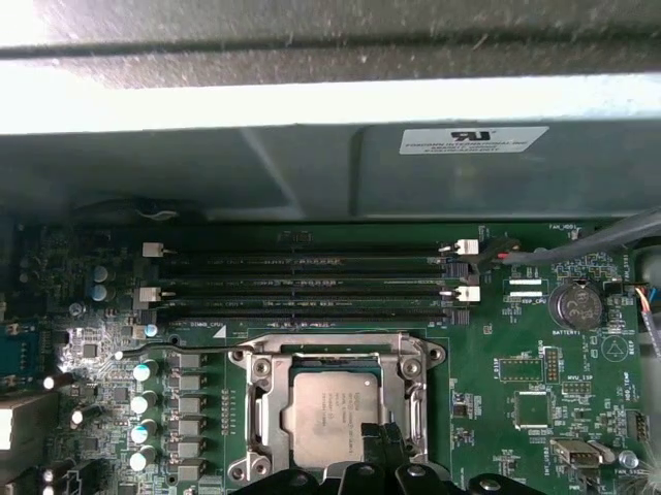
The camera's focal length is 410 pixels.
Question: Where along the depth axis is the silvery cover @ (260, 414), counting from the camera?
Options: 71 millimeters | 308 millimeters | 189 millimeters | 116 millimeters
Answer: 189 millimeters

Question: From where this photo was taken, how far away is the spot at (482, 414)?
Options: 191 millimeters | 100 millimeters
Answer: 191 millimeters

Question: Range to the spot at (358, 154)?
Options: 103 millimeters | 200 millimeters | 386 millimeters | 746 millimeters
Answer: 103 millimeters

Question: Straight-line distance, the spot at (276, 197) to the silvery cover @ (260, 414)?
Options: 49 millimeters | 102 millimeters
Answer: 102 millimeters

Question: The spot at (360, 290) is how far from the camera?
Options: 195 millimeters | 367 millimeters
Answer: 195 millimeters

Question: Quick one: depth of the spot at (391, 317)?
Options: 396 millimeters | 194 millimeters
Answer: 194 millimeters

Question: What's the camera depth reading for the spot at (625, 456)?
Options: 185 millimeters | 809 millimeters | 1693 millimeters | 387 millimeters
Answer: 185 millimeters

